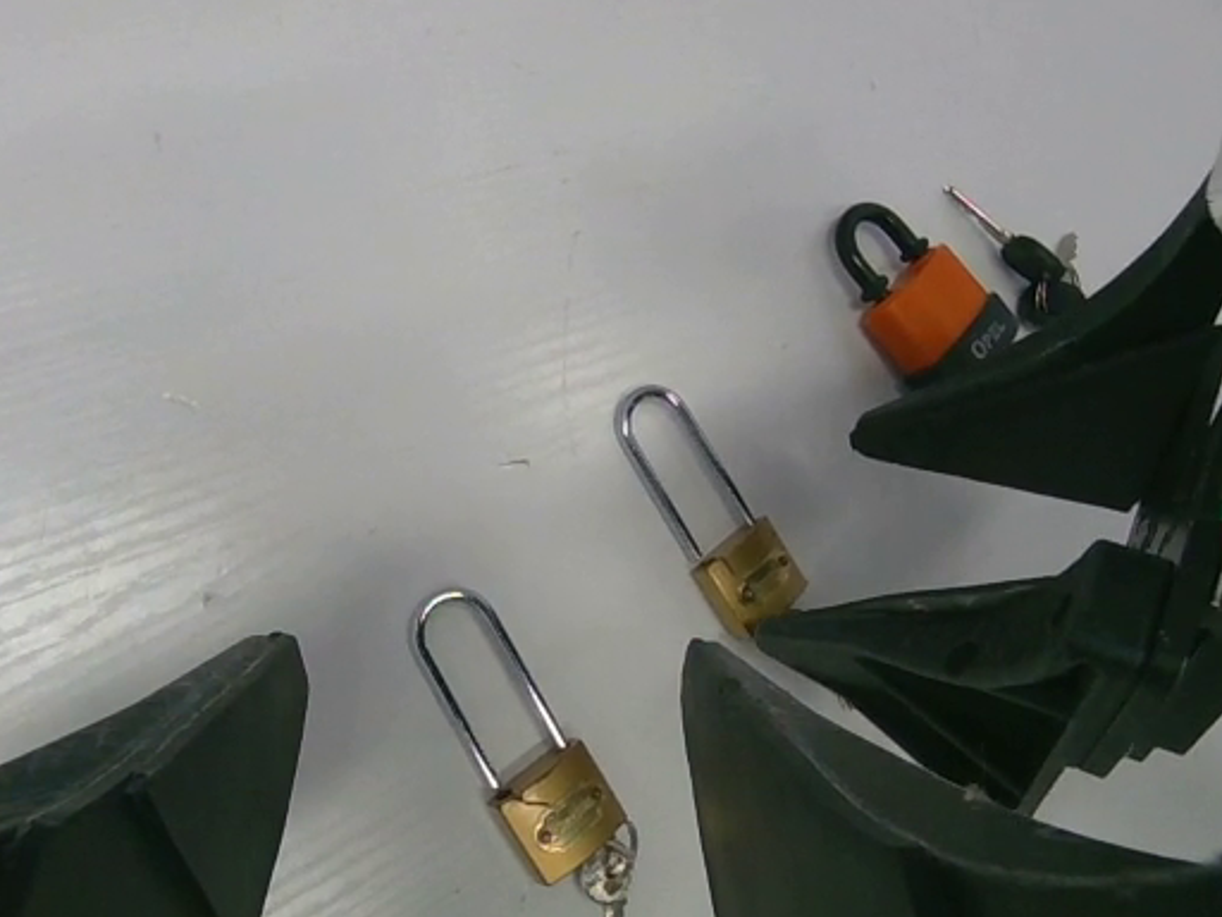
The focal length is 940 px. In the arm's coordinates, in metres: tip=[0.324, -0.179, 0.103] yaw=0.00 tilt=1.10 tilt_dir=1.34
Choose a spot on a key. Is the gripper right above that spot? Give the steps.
Key: pixel (607, 875)
Where the gripper would land: (346, 669)
Error right in the picture ≈ 0.073 m
Error up in the picture ≈ -0.054 m
Picture right, in the arm's axes = (cos(yaw), sin(yaw)) = (cos(0.00), sin(0.00)) = (1.000, 0.000)
Picture up, in the arm's axes = (-sin(yaw), cos(yaw)) = (0.000, 1.000)
Move = error right × picture right + error up × picture up = 0.073 × (1.000, 0.000) + (-0.054) × (0.000, 1.000) = (0.073, -0.054) m
New position = tip + move = (0.324, -0.179) + (0.073, -0.054) = (0.397, -0.233) m
Length of the move = √(0.073² + (-0.054)²) = 0.091 m
Lined up (within 0.02 m)? 0.091 ≥ 0.02, so no
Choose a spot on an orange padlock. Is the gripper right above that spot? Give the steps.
Orange padlock: pixel (934, 325)
Where the gripper would land: (346, 669)
Error right in the picture ≈ 0.189 m
Error up in the picture ≈ 0.118 m
Picture right, in the arm's axes = (cos(yaw), sin(yaw)) = (cos(0.00), sin(0.00)) = (1.000, 0.000)
Picture up, in the arm's axes = (-sin(yaw), cos(yaw)) = (0.000, 1.000)
Move = error right × picture right + error up × picture up = 0.189 × (1.000, 0.000) + 0.118 × (0.000, 1.000) = (0.189, 0.118) m
New position = tip + move = (0.324, -0.179) + (0.189, 0.118) = (0.513, -0.061) m
Length of the move = √(0.189² + 0.118²) = 0.223 m
Lined up (within 0.02 m)? 0.223 ≥ 0.02, so no
